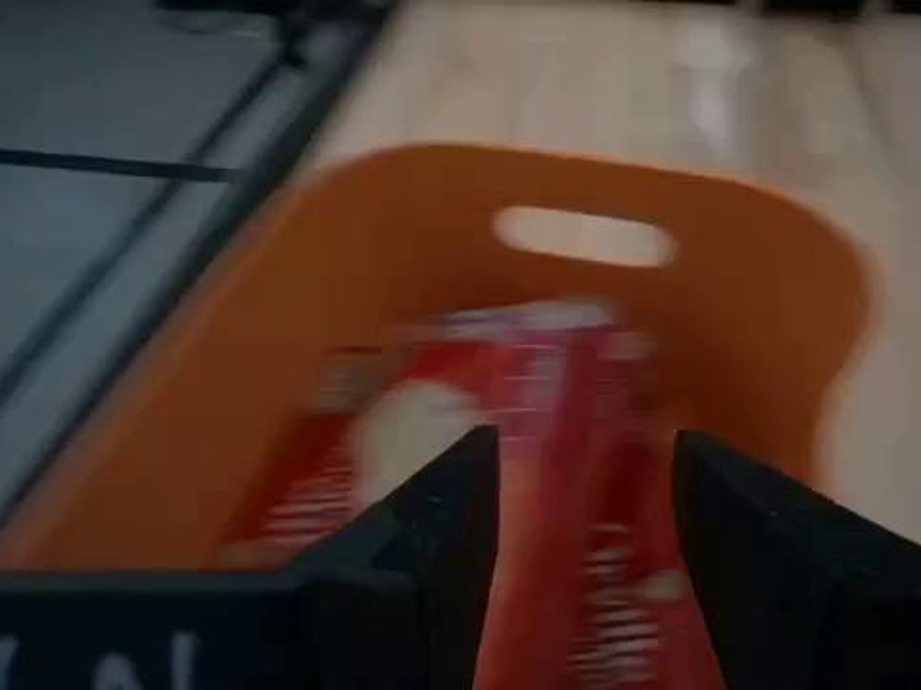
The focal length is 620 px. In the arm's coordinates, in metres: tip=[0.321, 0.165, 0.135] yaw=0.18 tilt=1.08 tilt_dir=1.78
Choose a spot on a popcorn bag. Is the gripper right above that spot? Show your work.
Popcorn bag: at (532, 367)
Where the gripper would land: (595, 636)
Gap right in the image ~ -0.016 m
Gap up in the image ~ 0.078 m
Image right, in the arm's axes = (cos(yaw), sin(yaw)) = (cos(0.18), sin(0.18)) = (0.984, 0.179)
Image up, in the arm's axes = (-sin(yaw), cos(yaw)) = (-0.179, 0.984)
Move = gap right * image right + gap up * image up = -0.016 * (0.984, 0.179) + 0.078 * (-0.179, 0.984) = (-0.030, 0.074) m
Target = tip + move = (0.321, 0.165) + (-0.030, 0.074) = (0.291, 0.239) m
Distance to move = sqrt((-0.030)**2 + 0.074**2) = 0.080 m
Lined up (within 0.02 m)? 0.080 >= 0.02, so no
